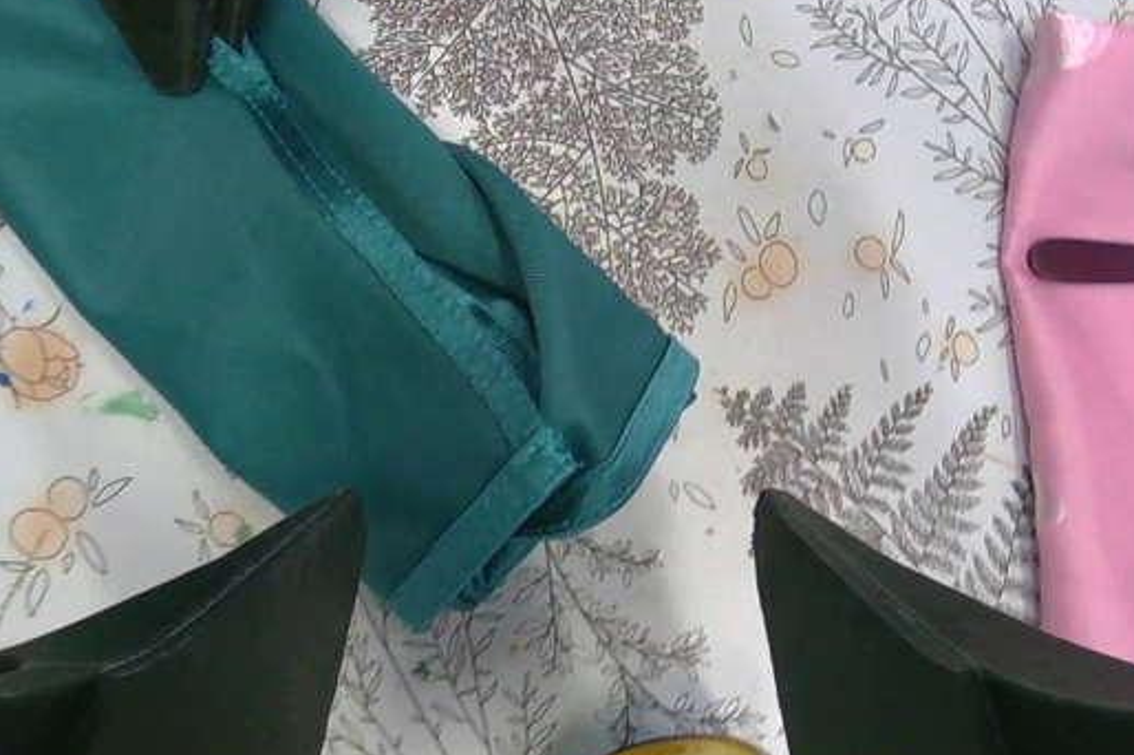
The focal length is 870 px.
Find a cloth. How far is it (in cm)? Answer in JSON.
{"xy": [369, 268], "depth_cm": 17.2}
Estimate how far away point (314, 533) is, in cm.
12.2
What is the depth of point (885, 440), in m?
0.214
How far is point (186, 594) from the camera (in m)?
0.096
